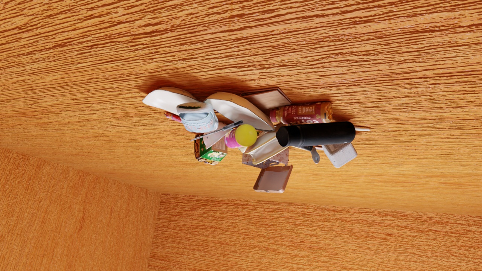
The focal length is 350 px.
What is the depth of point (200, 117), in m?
1.007
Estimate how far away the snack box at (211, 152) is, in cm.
139.8
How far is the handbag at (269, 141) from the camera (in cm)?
114.4
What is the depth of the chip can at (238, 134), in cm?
118.1
